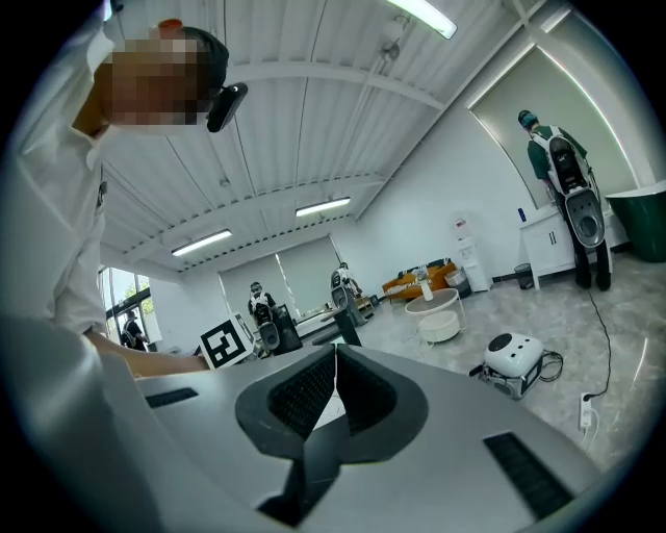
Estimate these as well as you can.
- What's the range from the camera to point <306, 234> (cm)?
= 476.7
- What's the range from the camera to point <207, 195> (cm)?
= 186.8
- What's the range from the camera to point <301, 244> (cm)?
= 478.8
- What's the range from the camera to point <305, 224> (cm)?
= 453.2
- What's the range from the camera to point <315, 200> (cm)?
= 350.7
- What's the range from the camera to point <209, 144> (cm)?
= 120.6
